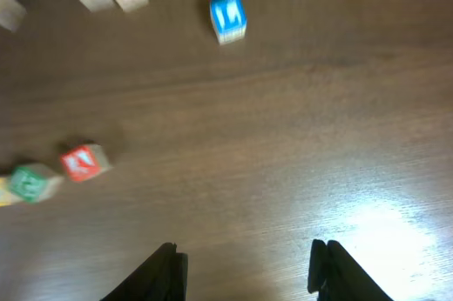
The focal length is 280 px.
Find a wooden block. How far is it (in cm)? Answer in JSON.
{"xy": [36, 181], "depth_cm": 29.5}
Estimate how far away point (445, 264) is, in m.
0.353
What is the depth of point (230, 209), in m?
0.337
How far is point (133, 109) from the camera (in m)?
0.322
